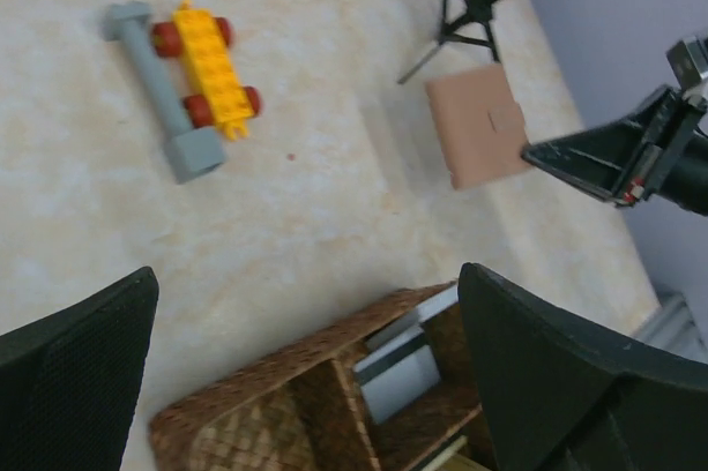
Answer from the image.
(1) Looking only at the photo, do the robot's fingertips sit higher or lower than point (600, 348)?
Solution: The robot's fingertips are higher in the photo.
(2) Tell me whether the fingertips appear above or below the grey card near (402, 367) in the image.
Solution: The fingertips appear above the grey card near (402, 367) in the image.
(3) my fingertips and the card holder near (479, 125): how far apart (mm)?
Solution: roughly 354 mm
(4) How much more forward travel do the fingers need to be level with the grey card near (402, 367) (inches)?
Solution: 3.9 in along the approach axis.
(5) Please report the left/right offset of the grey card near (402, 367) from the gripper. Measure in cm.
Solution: 8.1 cm to the right, approximately.
